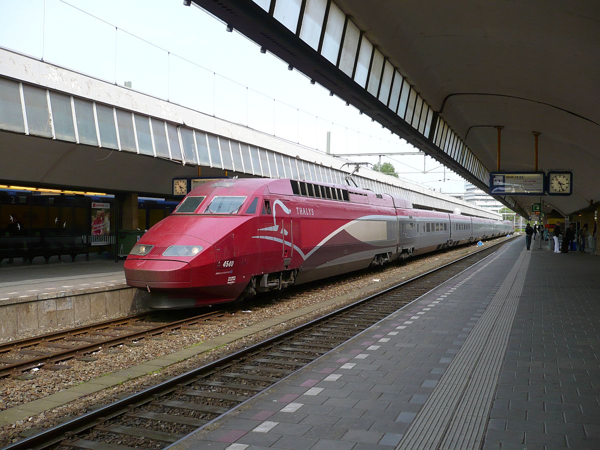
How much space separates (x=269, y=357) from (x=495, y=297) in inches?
314

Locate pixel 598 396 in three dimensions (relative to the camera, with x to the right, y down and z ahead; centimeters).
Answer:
(313, 181, 565)

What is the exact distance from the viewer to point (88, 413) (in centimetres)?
532

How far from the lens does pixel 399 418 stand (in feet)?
16.6

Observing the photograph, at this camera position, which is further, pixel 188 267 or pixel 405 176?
pixel 405 176

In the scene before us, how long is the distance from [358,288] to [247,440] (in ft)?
42.5

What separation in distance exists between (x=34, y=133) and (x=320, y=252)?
26.8ft

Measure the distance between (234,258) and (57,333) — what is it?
144 inches

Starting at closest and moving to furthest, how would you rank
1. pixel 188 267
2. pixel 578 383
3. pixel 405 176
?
pixel 578 383 < pixel 188 267 < pixel 405 176

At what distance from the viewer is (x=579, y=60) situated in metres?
9.18

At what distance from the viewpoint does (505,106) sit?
15547 mm

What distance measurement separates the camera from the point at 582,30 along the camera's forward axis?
7.82 m

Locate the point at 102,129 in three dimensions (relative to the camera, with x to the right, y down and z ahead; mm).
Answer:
(-5600, -2718, 15258)

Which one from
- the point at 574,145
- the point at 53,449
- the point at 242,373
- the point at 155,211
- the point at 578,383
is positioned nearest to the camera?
the point at 53,449

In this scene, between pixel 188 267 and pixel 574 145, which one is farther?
pixel 574 145

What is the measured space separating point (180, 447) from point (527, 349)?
217 inches

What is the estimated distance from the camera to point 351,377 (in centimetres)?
655

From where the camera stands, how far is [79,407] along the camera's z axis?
5.98m

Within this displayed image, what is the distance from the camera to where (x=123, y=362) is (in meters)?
8.07

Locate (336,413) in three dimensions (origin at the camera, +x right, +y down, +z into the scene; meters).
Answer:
(0.36, 1.84, 5.25)

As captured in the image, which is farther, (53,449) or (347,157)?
(347,157)

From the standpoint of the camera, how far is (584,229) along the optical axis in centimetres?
3822

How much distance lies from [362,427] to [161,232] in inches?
303
